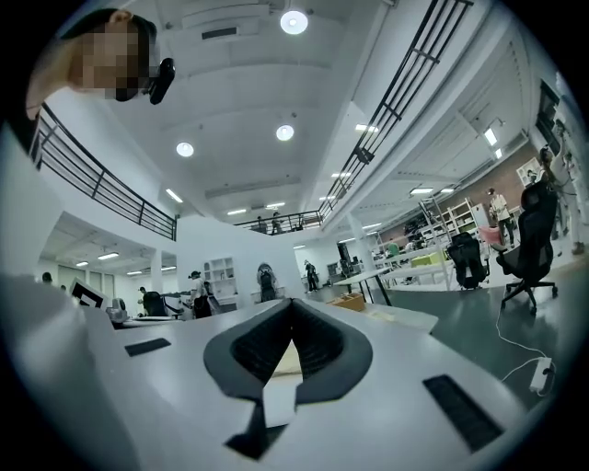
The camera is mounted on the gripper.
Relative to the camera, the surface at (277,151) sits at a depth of 5.432 m.
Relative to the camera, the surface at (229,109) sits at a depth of 3.289 m.
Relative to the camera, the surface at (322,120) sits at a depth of 4.039 m.
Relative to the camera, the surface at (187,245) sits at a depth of 3.943 m.
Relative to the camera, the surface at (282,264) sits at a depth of 4.296 m.
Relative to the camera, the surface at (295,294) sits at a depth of 4.020 m.
